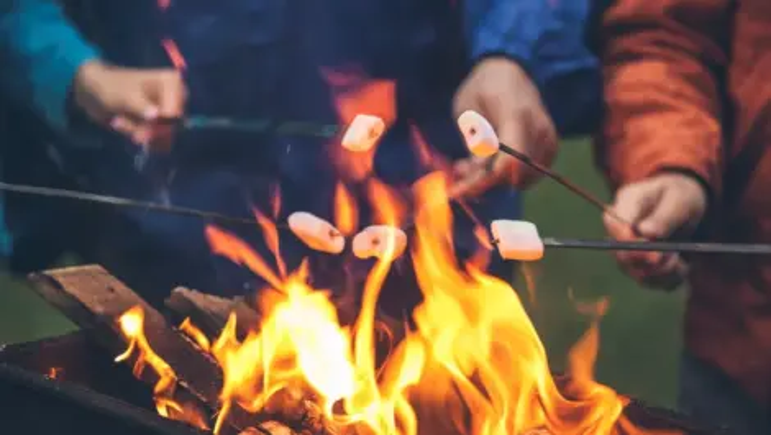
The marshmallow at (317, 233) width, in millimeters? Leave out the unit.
26
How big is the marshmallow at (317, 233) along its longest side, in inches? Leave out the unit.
2.1
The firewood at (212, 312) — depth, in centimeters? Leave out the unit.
129.6
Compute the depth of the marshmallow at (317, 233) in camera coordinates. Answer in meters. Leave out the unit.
1.240
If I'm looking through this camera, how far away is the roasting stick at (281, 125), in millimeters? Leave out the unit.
1490
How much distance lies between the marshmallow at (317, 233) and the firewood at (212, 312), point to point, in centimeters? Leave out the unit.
13.2
